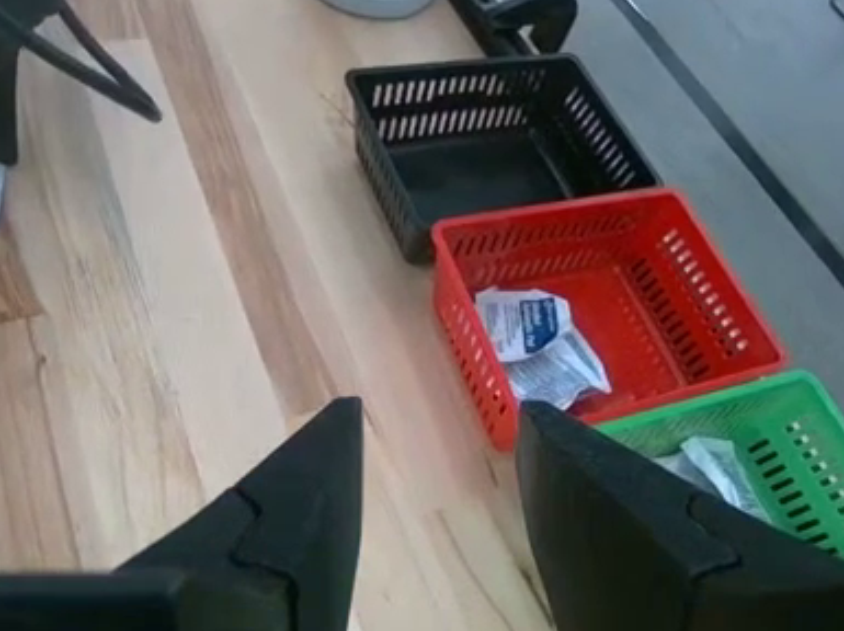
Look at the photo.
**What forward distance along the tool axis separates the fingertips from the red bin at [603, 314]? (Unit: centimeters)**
27.9

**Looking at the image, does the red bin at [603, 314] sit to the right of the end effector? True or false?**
True

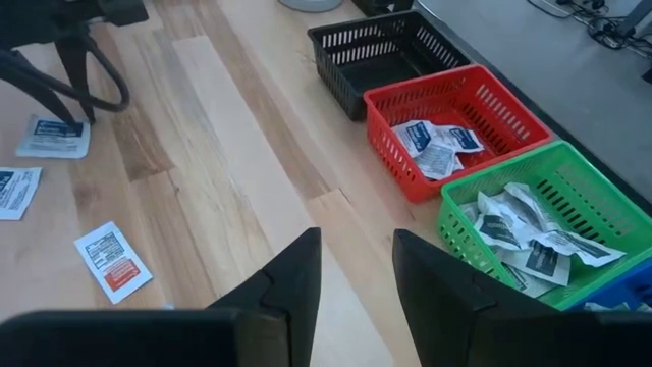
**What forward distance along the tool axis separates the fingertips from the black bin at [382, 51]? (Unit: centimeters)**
36.4

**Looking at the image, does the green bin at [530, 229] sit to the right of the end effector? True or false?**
True

